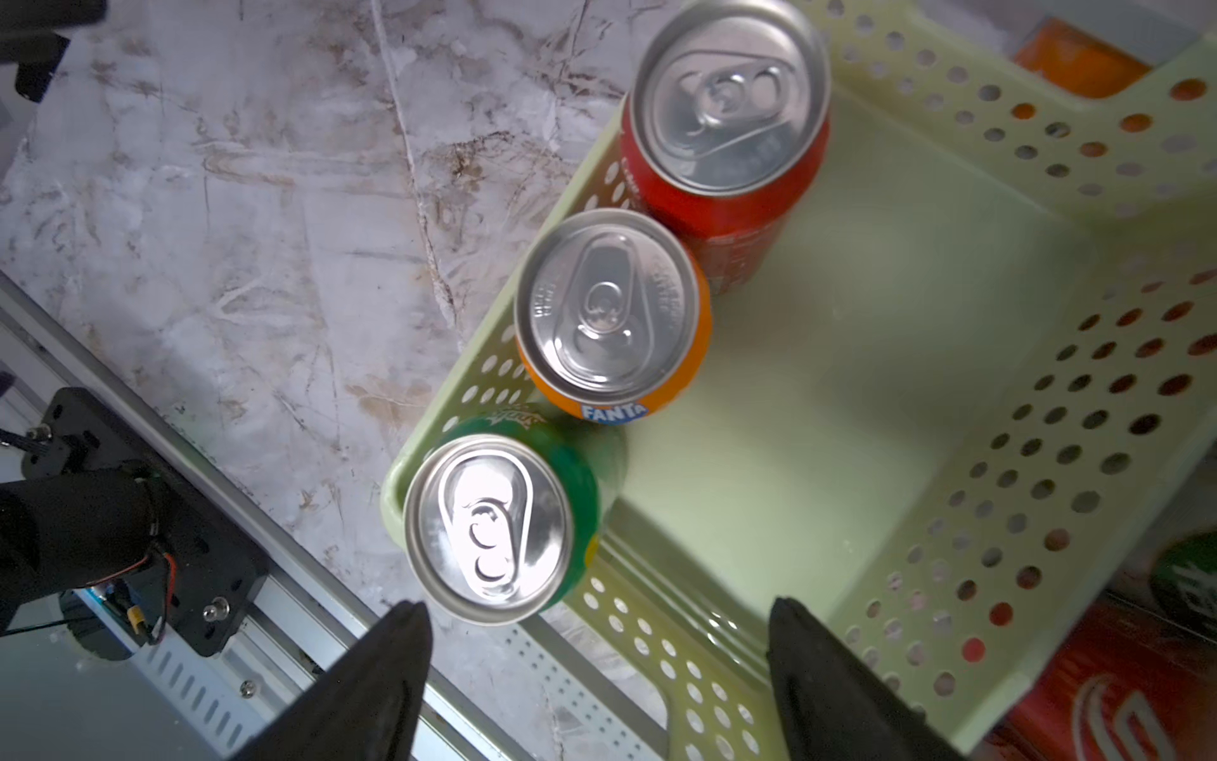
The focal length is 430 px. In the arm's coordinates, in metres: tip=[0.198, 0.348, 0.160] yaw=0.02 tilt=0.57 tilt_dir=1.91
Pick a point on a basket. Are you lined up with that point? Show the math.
Basket: pixel (987, 461)
Going straight down, the gripper lands at: (653, 498)
Error right in the picture ≈ 0.149 m
Error up in the picture ≈ 0.024 m
Picture right, in the arm's axes = (cos(yaw), sin(yaw)) = (cos(0.02), sin(0.02)) = (1.000, 0.020)
Picture up, in the arm's axes = (-sin(yaw), cos(yaw)) = (-0.020, 1.000)
Move = error right × picture right + error up × picture up = 0.149 × (1.000, 0.020) + 0.024 × (-0.020, 1.000) = (0.149, 0.027) m
New position = tip + move = (0.198, 0.348) + (0.149, 0.027) = (0.347, 0.375) m
Distance to move = √(0.149² + 0.027²) = 0.151 m
Lined up (within 0.02 m)? 0.151 ≥ 0.02, so no
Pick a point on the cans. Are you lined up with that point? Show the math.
Cans: pixel (609, 309)
Going straight down, the gripper lands at: (653, 498)
Error right in the picture ≈ -0.003 m
Error up in the picture ≈ 0.071 m
Picture right, in the arm's axes = (cos(yaw), sin(yaw)) = (cos(0.02), sin(0.02)) = (1.000, 0.020)
Picture up, in the arm's axes = (-sin(yaw), cos(yaw)) = (-0.020, 1.000)
Move = error right × picture right + error up × picture up = -0.003 × (1.000, 0.020) + 0.071 × (-0.020, 1.000) = (-0.004, 0.071) m
New position = tip + move = (0.198, 0.348) + (-0.004, 0.071) = (0.194, 0.419) m
Distance to move = √((-0.004)² + 0.071²) = 0.071 m
Lined up (within 0.02 m)? 0.071 ≥ 0.02, so no
